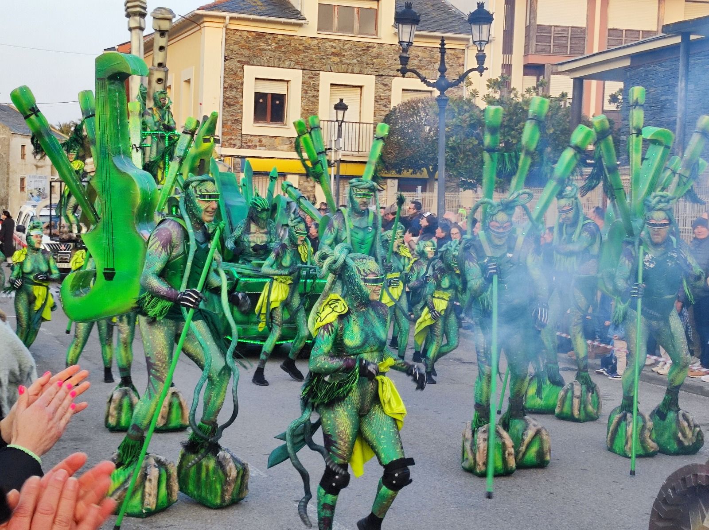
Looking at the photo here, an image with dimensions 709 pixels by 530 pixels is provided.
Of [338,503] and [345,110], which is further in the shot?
[345,110]

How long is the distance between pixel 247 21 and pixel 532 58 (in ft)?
39.6

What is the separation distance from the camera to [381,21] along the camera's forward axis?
107ft

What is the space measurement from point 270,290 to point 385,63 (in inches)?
917

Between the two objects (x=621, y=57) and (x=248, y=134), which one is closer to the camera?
(x=621, y=57)

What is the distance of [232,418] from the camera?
5.85 m

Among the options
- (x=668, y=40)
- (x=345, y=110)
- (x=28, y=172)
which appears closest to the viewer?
(x=668, y=40)

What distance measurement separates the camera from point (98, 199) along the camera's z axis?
6641 mm

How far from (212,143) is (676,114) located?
29.6ft

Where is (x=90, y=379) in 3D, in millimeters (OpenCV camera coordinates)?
(-2872, 1249, 10594)

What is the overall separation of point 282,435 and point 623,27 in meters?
36.2

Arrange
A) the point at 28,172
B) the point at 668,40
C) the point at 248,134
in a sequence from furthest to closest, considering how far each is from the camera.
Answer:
1. the point at 28,172
2. the point at 248,134
3. the point at 668,40

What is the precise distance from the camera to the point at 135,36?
43.3ft

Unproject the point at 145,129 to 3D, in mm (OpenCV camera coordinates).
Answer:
(-2429, -1568, 11289)

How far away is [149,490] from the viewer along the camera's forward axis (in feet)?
19.3

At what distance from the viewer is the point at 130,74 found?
631cm

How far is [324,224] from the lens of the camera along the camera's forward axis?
469 inches

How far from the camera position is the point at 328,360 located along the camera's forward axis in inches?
203

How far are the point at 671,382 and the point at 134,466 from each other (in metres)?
4.26

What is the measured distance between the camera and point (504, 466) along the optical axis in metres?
6.99

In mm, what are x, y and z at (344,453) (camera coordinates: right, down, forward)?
(-55, 1005, 5180)

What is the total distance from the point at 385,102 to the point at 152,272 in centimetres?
2778

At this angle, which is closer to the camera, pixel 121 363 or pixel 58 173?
pixel 58 173
